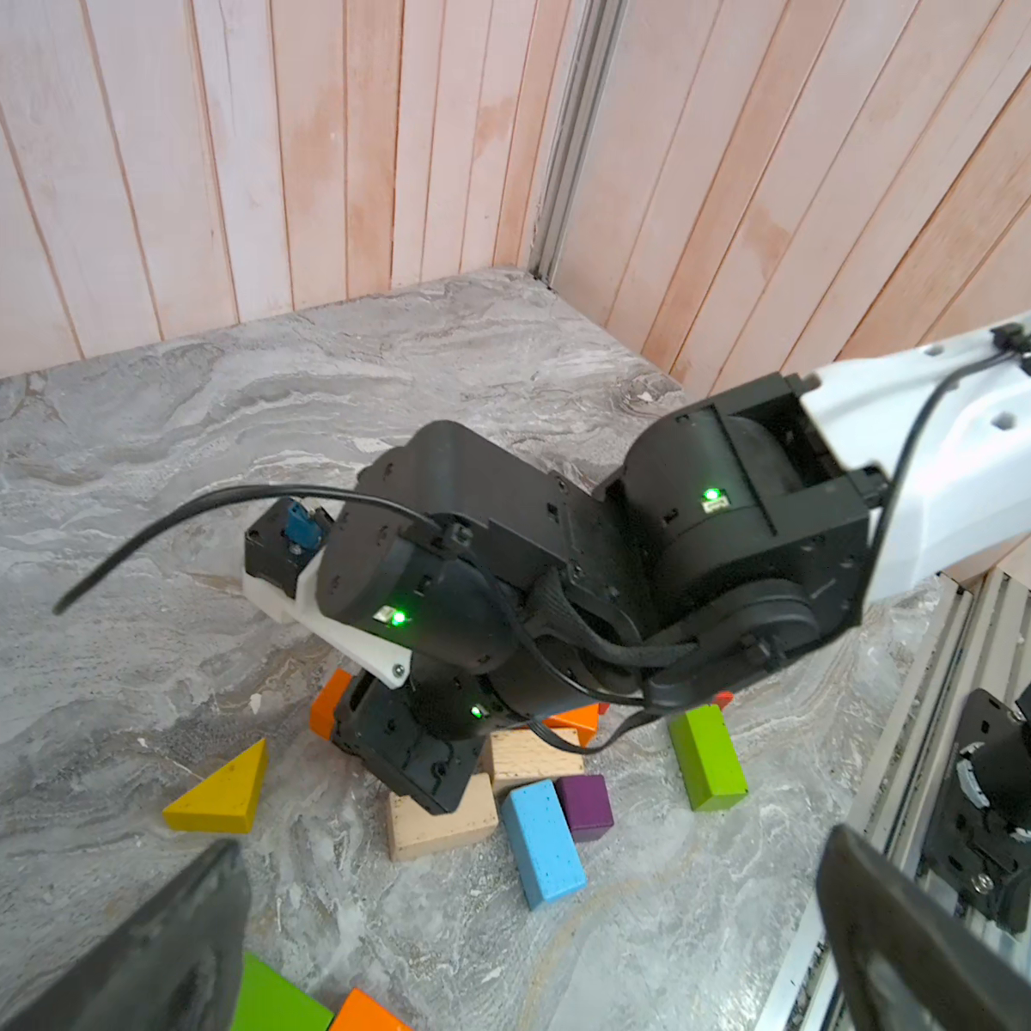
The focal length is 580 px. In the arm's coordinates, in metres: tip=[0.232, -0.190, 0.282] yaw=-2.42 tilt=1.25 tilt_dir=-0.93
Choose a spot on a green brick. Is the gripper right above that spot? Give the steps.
Green brick: at (716, 785)
Spot straight below the gripper: below the picture
Gap right in the picture: about 0.179 m
Gap up in the picture: about 0.120 m
Picture right, in the arm's axes = (cos(yaw), sin(yaw)) = (cos(-2.42), sin(-2.42)) = (-0.751, -0.661)
Picture up, in the arm's axes = (-sin(yaw), cos(yaw)) = (0.661, -0.751)
Move = gap right * picture right + gap up * picture up = 0.179 * (-0.751, -0.661) + 0.120 * (0.661, -0.751) = (-0.055, -0.208) m
New position = tip + move = (0.232, -0.190) + (-0.055, -0.208) = (0.177, -0.398) m
Distance to move = sqrt((-0.055)^2 + (-0.208)^2) = 0.215 m
Lined up (within 0.02 m)? 0.215 >= 0.02, so no
